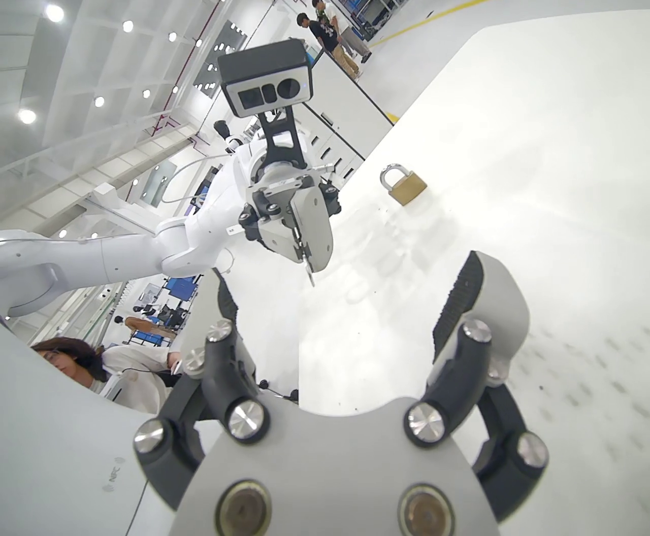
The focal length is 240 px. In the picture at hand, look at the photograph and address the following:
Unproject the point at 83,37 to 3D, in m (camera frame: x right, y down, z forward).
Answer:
(-3.194, -2.827, 2.718)

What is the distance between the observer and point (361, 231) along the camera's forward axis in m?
0.429

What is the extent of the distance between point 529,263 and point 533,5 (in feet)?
8.076

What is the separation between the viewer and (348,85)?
70.02 inches

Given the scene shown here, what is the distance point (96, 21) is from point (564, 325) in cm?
516.6

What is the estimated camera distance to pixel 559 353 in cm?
14.1

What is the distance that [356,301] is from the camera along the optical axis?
341 mm

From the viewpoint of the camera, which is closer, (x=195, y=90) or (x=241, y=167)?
(x=241, y=167)

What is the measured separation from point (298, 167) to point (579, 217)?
0.256 m

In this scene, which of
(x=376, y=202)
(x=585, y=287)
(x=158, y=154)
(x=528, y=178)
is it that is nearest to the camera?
(x=585, y=287)

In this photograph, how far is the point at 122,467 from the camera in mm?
266

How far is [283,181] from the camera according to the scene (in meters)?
0.224

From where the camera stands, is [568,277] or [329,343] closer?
[568,277]

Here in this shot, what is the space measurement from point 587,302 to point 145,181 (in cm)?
640.5

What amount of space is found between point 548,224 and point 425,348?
14.5 cm

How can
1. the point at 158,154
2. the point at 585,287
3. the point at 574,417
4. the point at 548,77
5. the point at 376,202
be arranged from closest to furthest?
the point at 574,417 → the point at 585,287 → the point at 548,77 → the point at 376,202 → the point at 158,154

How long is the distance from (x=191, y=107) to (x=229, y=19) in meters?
1.915

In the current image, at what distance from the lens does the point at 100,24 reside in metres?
2.816

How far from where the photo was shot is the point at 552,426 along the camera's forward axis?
12.6 centimetres

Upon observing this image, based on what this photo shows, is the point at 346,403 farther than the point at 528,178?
Yes

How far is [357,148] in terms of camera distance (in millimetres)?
2043

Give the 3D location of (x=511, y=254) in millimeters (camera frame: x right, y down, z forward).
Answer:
(156, 1, 199)

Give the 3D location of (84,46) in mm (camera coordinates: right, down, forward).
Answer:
(-3273, -2772, 2820)
